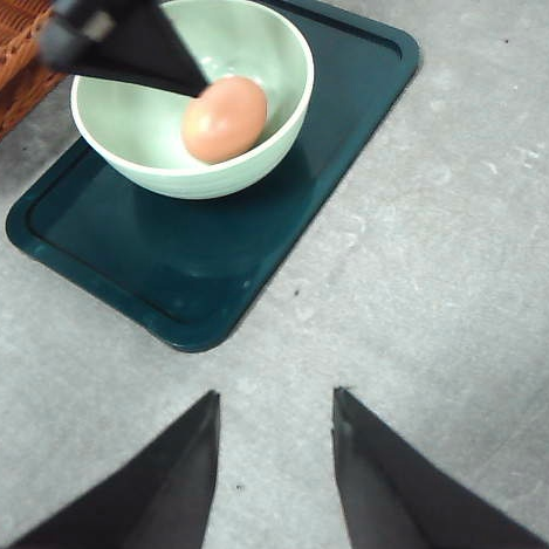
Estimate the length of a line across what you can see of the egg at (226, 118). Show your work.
Actual size: about 5.5 cm
Edge pixels: (188, 151), (261, 90)
Apparent size = sqrt((261 - 188)^2 + (151 - 90)^2) = 95 px
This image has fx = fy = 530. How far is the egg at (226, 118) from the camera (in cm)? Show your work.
Distance from the camera = focal length * actual size / apparent size = 530 * 5.5 / 95 = 30.7 cm
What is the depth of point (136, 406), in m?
0.277
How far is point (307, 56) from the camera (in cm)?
29.1
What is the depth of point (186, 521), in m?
0.092
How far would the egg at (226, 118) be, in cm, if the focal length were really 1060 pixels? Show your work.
Distance from the camera = focal length * actual size / apparent size = 1060 * 5.5 / 95 = 61.4 cm
